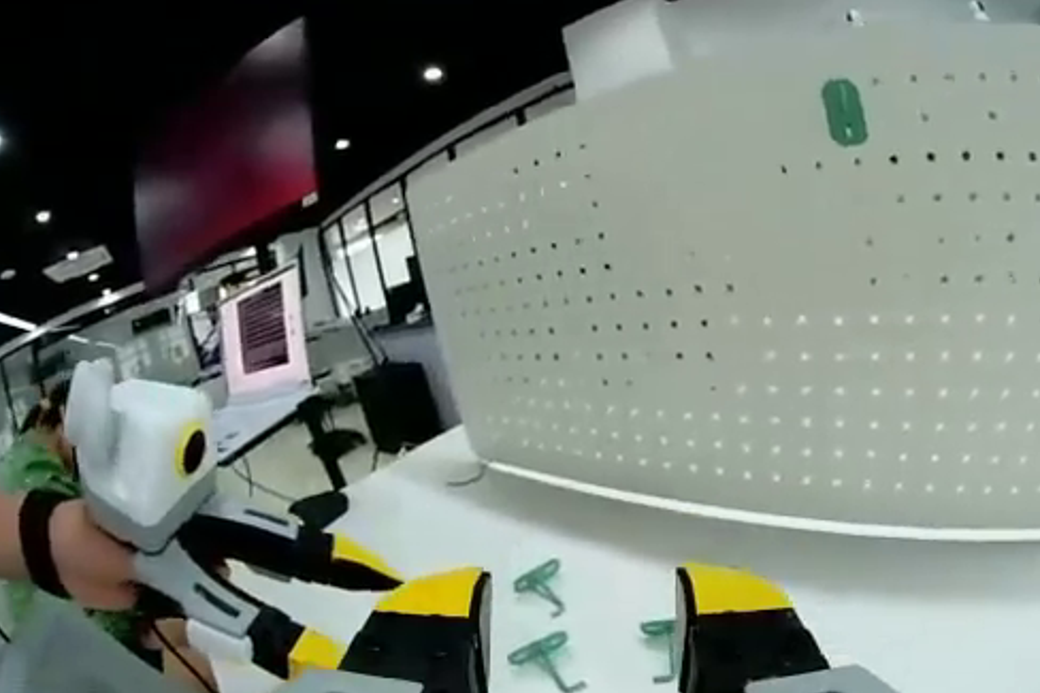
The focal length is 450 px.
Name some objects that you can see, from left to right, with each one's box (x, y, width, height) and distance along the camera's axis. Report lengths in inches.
laptop: [220, 262, 91, 143], 28.9 in
black office chair: [288, 394, 79, 135], 33.6 in
green plastic clip: [514, 559, 51, 59], 13.2 in
green plastic clip: [820, 79, 47, 68], 8.5 in

